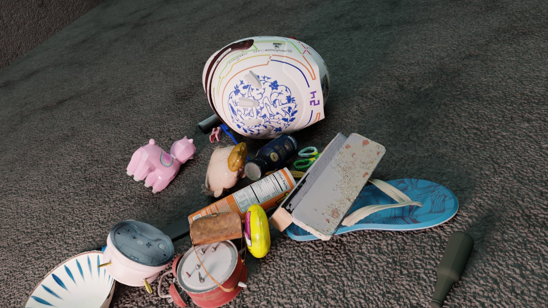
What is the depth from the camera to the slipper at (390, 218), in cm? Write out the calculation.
Edges: (288, 226), (458, 209)
Real size parallel to the image plane: about 29.6 cm
Apparent size = sqrt((458 - 288)^2 + (226 - 209)^2) = 171 px
Focal length: about 390 px
Depth = focal length * real size / apparent size = 390 * 29.6 / 171 = 67.5 cm
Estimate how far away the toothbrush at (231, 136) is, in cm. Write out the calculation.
Edges: (222, 124), (249, 160)
Real size parallel to the image plane: about 11.3 cm
Apparent size = sqrt((249 - 222)^2 + (160 - 124)^2) = 45 px
Depth = focal length * real size / apparent size = 390 * 11.3 / 45 = 97.9 cm
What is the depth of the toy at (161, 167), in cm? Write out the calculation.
Edges: (190, 139), (146, 187)
Real size parallel to the image plane: about 15.5 cm
Apparent size = sqrt((190 - 146)^2 + (187 - 139)^2) = 65 px
Depth = focal length * real size / apparent size = 390 * 15.5 / 65 = 93.0 cm
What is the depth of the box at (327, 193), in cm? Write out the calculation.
Edges: (358, 134), (281, 231)
Real size parallel to the image plane: about 22.0 cm
Apparent size = sqrt((358 - 281)^2 + (231 - 134)^2) = 124 px
Depth = focal length * real size / apparent size = 390 * 22.0 / 124 = 69.2 cm
